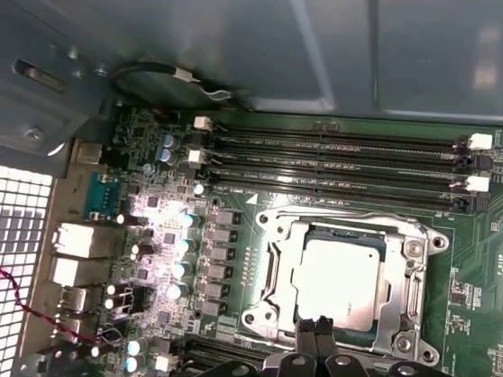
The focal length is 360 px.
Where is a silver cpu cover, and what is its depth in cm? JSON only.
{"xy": [333, 275], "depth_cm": 18.4}
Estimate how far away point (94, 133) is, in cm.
22.2
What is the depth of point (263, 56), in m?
0.155
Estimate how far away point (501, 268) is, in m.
0.173
